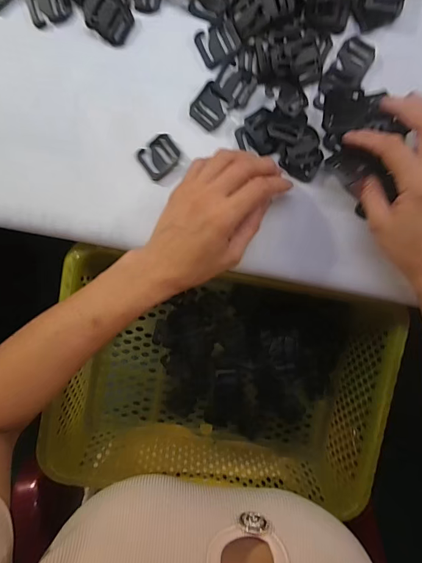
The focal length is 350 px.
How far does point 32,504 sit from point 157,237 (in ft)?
1.42

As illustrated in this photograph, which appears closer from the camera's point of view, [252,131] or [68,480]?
[252,131]

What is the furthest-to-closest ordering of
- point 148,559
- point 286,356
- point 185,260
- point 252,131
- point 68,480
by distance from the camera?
point 286,356 > point 68,480 > point 252,131 > point 185,260 > point 148,559

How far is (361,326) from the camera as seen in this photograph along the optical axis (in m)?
0.42

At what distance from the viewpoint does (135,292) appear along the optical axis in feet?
0.91

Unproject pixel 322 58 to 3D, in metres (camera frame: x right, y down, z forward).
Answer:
(0.096, -0.191, 0.305)

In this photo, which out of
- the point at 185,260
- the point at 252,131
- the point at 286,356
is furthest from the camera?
the point at 286,356

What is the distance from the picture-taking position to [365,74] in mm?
307

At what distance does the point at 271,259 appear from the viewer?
32.0 cm

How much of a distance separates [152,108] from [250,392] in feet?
1.12

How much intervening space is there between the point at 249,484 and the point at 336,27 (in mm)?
453

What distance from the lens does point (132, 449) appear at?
1.343ft

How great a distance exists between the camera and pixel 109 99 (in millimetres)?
306

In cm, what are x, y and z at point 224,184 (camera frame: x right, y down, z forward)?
(1.0, -7.3, 26.5)

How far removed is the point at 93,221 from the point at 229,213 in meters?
0.13

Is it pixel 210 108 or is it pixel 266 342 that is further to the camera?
pixel 266 342

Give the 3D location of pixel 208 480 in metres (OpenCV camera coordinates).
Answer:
(-0.003, 0.216, 0.385)

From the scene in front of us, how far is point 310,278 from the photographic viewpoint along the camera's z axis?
12.88 inches

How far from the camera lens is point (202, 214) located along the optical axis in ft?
0.85

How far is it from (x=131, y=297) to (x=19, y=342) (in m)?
0.10

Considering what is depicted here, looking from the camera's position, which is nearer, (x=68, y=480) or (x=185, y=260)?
(x=185, y=260)

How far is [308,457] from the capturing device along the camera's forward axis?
455 millimetres

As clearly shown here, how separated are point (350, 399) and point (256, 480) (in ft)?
0.47
